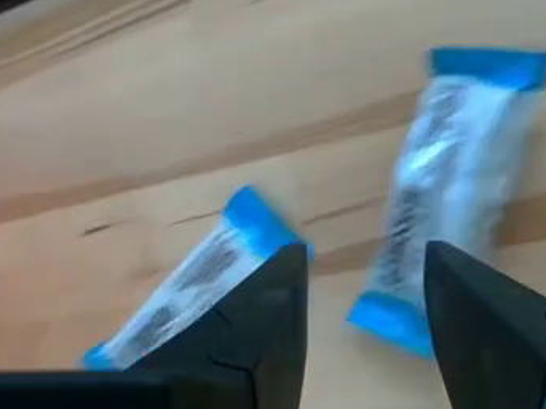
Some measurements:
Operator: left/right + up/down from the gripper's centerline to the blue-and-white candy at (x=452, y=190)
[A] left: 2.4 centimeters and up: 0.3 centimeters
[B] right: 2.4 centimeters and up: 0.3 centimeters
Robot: [B] right: 2.4 centimeters and up: 0.3 centimeters
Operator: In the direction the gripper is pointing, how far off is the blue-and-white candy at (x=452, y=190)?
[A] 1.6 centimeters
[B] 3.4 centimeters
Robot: [B] 3.4 centimeters
